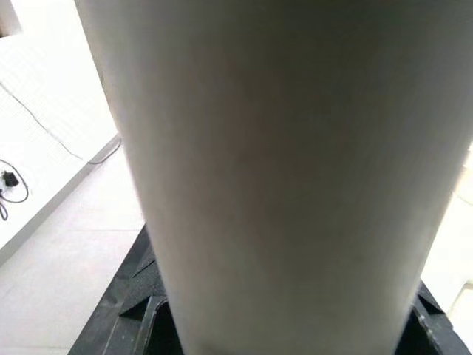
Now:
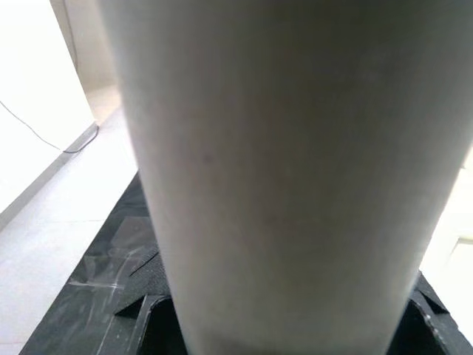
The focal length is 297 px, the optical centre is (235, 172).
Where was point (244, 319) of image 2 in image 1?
out of view
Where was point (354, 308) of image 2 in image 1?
out of view
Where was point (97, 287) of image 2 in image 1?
hidden
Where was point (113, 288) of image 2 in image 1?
hidden
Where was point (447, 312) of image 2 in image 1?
on the gripper
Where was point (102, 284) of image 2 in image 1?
hidden
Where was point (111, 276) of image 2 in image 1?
hidden
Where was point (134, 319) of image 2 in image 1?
on the gripper
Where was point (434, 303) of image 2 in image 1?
on the gripper
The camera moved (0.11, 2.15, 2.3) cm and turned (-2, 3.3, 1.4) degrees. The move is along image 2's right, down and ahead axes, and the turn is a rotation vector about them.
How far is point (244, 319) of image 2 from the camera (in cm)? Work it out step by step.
Match in image 1: out of view, so can't triangulate
Depth ≈ 5.6 cm
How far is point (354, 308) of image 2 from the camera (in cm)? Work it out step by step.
Match in image 1: out of view, so can't triangulate
Depth ≈ 5.4 cm
